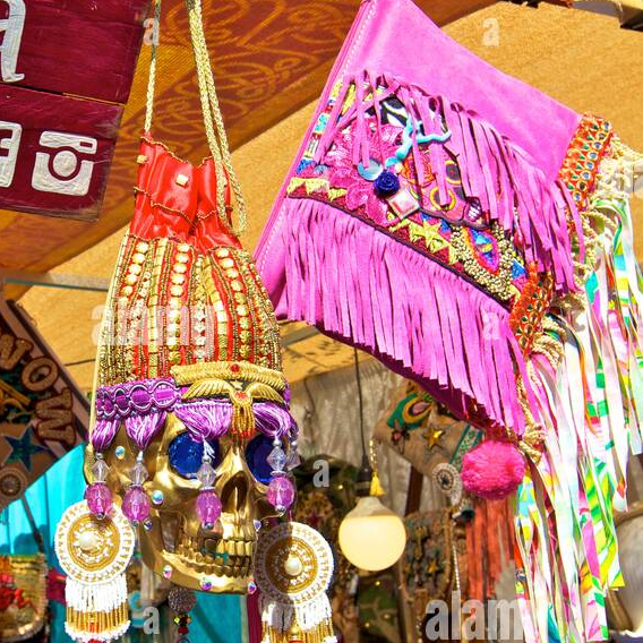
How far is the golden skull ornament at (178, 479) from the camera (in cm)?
151.3
